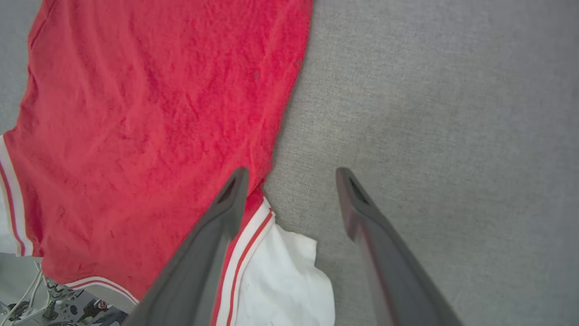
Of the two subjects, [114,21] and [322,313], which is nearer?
[322,313]

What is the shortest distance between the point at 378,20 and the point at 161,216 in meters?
0.268

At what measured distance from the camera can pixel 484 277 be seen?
6.89 inches

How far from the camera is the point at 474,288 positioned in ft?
0.579

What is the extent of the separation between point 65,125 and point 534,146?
1.473ft

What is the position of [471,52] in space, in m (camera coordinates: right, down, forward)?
(0.150, -0.091, 0.177)

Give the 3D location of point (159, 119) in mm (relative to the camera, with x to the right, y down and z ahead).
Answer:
(-126, -43, 213)

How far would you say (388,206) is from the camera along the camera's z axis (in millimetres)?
184

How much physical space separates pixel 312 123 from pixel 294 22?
9.1cm

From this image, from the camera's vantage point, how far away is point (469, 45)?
0.178m

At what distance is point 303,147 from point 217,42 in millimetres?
127

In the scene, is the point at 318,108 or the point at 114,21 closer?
the point at 318,108

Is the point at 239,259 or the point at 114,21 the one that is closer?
the point at 239,259

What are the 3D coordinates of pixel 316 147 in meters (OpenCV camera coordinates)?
(0.023, -0.013, 0.191)

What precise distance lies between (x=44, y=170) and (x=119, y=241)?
0.428ft

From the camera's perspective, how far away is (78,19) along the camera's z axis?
0.232 m

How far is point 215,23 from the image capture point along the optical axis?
205 millimetres

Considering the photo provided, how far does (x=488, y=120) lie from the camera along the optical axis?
0.174 m

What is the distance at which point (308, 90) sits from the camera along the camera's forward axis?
19.2 cm

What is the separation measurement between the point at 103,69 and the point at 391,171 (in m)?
0.302

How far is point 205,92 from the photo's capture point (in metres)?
0.205
